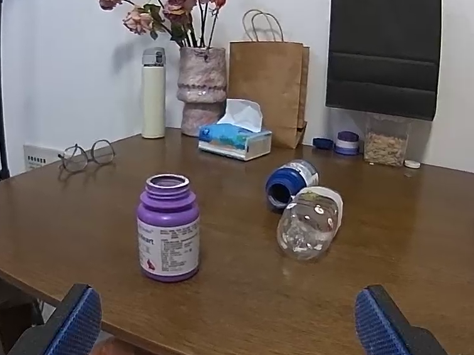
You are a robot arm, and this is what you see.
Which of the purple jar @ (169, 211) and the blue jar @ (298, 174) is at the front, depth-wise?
purple jar
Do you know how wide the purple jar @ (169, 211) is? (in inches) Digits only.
2.3
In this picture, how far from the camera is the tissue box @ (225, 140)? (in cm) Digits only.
82.4
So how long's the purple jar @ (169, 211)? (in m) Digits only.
0.108
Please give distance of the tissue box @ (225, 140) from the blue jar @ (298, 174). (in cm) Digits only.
30.6
